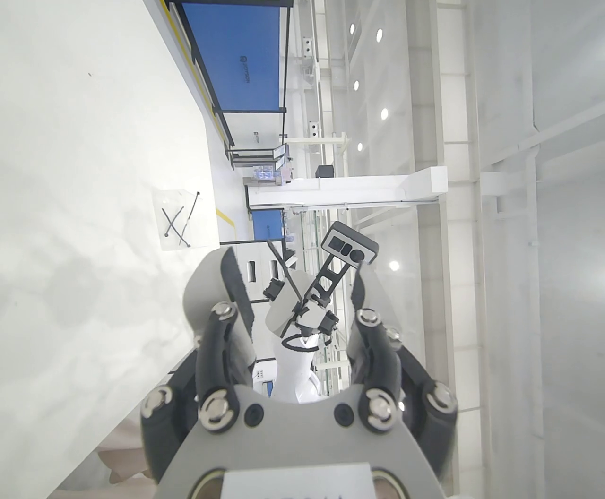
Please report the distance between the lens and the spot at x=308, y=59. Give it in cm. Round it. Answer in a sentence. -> The depth of the spot at x=308, y=59 is 426 centimetres.
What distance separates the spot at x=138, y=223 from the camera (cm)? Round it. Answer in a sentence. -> The z-distance from the camera to the spot at x=138, y=223 is 29 centimetres.
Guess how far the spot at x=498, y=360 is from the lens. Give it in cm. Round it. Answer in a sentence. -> From where the picture was taken, the spot at x=498, y=360 is about 254 centimetres away.
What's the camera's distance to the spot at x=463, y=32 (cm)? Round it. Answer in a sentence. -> The distance between the lens and the spot at x=463, y=32 is 276 centimetres.
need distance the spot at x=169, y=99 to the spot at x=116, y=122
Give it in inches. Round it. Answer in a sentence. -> distance from the spot at x=169, y=99 to the spot at x=116, y=122 is roughly 8 inches
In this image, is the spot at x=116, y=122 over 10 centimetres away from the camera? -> yes
